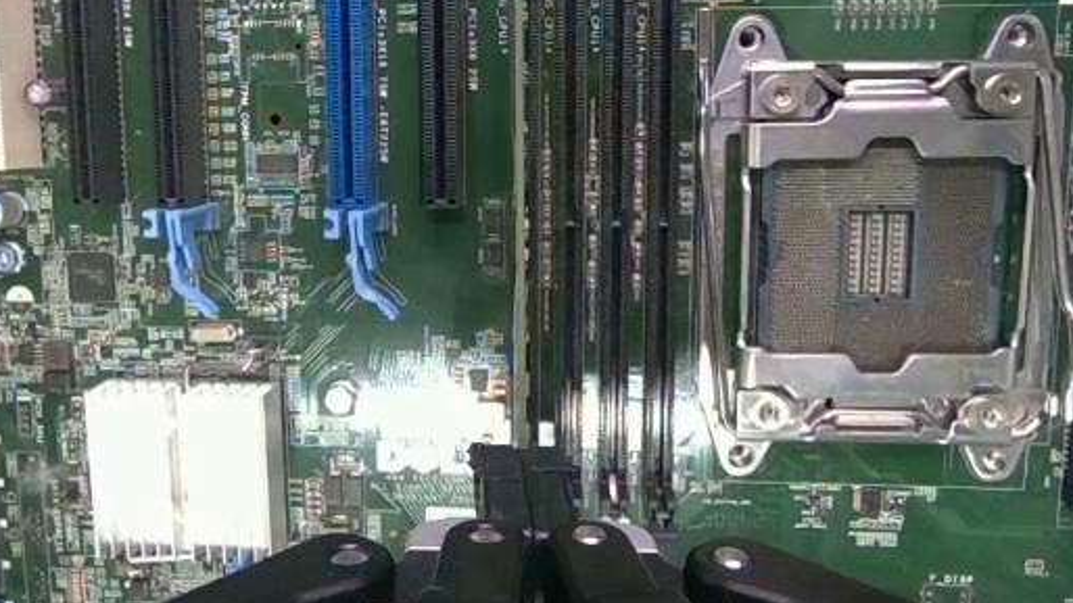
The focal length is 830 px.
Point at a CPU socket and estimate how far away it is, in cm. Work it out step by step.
Location: (886, 257)
Edge pixels: (890, 63), (890, 441)
Size in the image = 441 − 63 = 378 px
True size ≈ 8.3 cm
Distance = focal length × true size ÷ size in the image = 830 × 8.3 ÷ 378 = 18.2 cm
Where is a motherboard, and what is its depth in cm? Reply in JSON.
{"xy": [616, 86], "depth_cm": 18.2}
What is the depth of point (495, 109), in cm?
18.6
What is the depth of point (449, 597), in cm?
9.1
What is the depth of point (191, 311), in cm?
19.8
